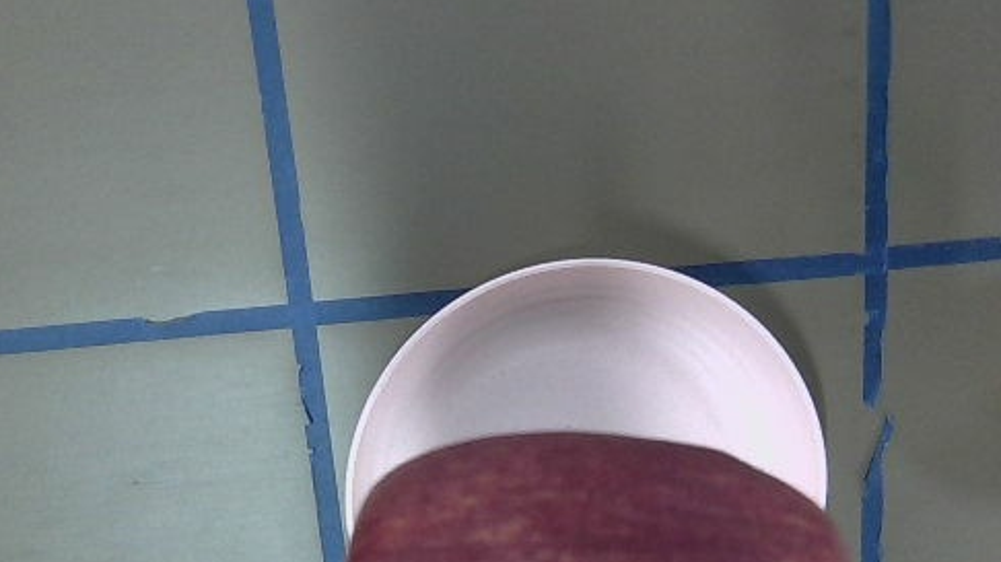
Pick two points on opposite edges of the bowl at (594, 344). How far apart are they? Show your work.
True size ≈ 17.0 cm
Edge pixels: (367, 401), (799, 377)
Size in pixels = √((799 - 367)² + (401 - 377)²) = 433 px
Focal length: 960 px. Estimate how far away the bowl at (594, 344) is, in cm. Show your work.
Depth = focal length × true size / size in pixels = 960 × 17.0 / 433 = 37.7 cm
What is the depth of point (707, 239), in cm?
39.6
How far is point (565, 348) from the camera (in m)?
0.398
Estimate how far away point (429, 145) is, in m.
0.379
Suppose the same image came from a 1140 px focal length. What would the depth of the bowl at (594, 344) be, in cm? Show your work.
Depth = focal length × true size / size in pixels = 1140 × 17.0 / 433 = 44.8 cm
